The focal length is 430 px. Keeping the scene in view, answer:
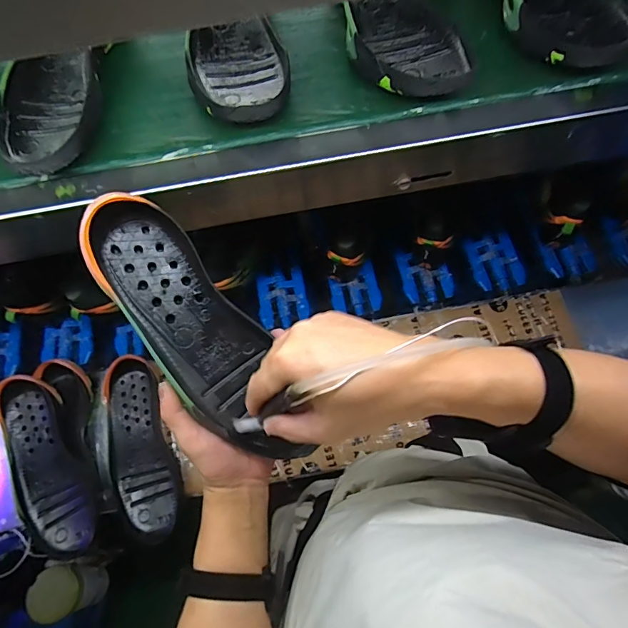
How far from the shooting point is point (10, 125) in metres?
0.454

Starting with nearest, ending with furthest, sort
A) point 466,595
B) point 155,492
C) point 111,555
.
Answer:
1. point 466,595
2. point 155,492
3. point 111,555

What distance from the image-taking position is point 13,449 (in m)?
0.672

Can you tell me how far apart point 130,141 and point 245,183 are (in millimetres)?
416

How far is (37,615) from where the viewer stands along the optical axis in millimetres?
643

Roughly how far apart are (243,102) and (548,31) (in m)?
0.347

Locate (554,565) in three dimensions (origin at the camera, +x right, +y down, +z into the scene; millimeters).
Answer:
(123, 129, 221)

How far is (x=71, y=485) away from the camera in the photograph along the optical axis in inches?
26.59

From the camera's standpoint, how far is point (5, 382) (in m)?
0.686

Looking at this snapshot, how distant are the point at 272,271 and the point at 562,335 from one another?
0.562 m

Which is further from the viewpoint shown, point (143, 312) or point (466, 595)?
point (143, 312)

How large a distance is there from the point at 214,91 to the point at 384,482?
432mm

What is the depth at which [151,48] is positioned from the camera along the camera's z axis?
0.515 metres

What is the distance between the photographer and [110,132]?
0.472 meters

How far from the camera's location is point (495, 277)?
87.8 centimetres

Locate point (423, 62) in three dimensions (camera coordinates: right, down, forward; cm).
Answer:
(11.8, -27.1, 46.5)

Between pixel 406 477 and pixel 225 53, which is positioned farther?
pixel 225 53

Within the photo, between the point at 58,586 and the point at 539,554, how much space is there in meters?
0.727

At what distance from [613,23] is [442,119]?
0.210 m

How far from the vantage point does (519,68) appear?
477mm

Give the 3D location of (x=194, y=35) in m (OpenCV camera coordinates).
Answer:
(-0.133, -0.310, 0.479)

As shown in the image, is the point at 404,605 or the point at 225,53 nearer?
the point at 404,605

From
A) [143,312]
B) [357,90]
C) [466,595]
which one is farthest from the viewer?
[357,90]
